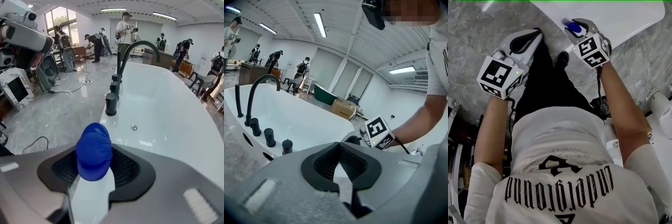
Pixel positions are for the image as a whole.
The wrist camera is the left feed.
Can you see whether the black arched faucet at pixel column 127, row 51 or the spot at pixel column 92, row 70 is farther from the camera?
the spot at pixel column 92, row 70
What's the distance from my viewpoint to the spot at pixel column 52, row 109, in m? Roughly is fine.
1.06 metres
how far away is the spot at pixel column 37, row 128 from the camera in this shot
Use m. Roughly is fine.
0.79 metres
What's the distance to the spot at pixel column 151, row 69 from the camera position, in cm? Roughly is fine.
98 centimetres
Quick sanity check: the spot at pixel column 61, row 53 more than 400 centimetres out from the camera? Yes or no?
no
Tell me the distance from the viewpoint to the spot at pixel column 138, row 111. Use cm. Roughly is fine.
100 centimetres
